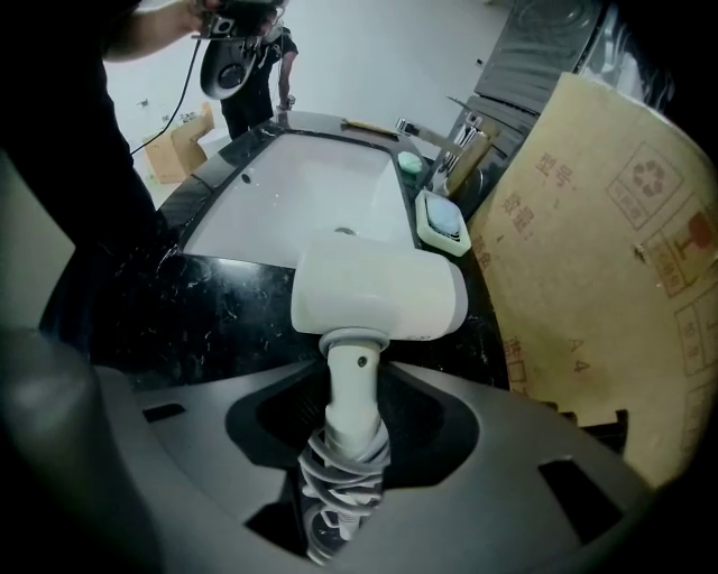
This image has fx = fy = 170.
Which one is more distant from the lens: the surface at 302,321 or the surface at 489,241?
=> the surface at 489,241
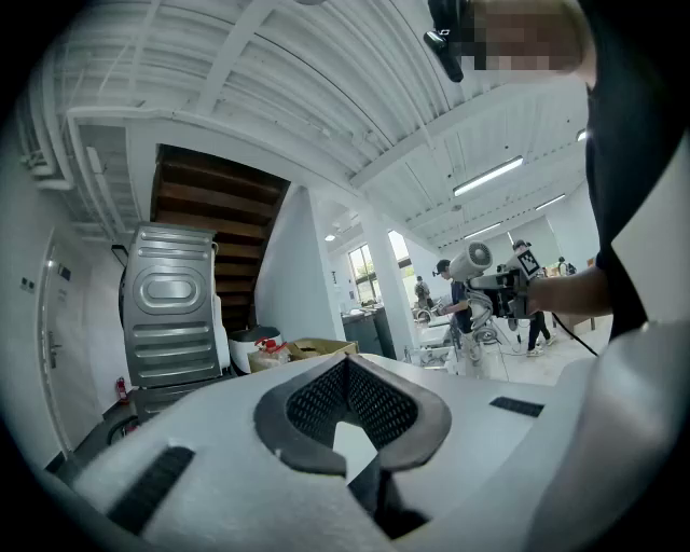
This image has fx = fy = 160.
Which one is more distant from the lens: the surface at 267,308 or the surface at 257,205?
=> the surface at 267,308
